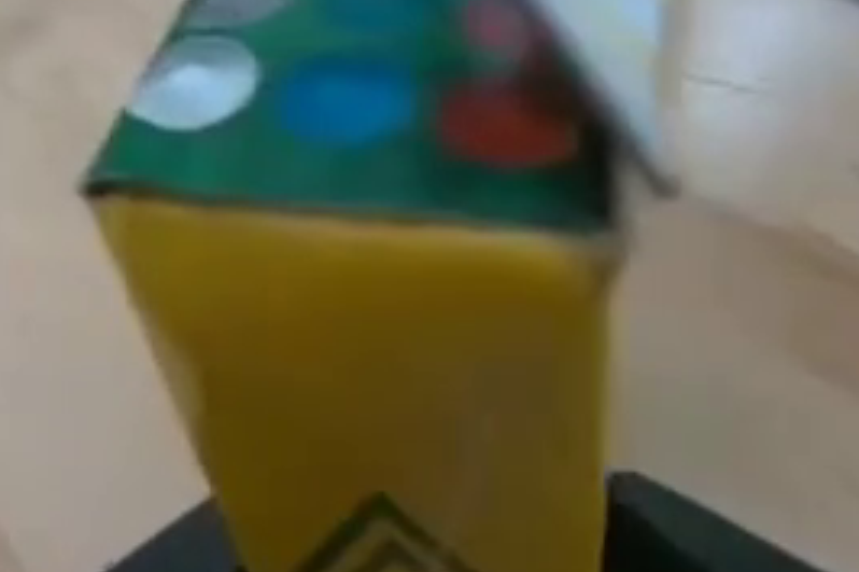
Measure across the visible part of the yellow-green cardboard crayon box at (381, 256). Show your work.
Real size: about 2.9 cm
Endpoints: (93, 214), (611, 291)
Size in the image = sqrt((611 - 93)^2 + (291 - 214)^2) = 524 px
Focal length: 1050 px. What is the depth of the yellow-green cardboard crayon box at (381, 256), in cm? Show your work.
Depth = focal length * real size / size in the image = 1050 * 2.9 / 524 = 5.8 cm
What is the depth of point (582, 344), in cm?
5.8
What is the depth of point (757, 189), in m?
0.181
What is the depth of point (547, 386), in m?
0.061
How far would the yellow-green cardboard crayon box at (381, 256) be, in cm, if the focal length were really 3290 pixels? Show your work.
Depth = focal length * real size / size in the image = 3290 * 2.9 / 524 = 18.2 cm
